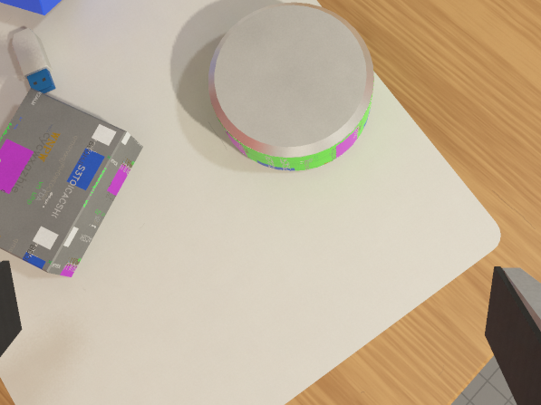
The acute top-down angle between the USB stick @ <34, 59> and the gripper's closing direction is 65 degrees.
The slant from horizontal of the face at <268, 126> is 0 degrees.
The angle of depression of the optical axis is 76 degrees.
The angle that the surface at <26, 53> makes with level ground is 0 degrees.
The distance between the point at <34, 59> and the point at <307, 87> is 162 mm.
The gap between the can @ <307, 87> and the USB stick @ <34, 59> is 94 mm.
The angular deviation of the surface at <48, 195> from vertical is 90 degrees.
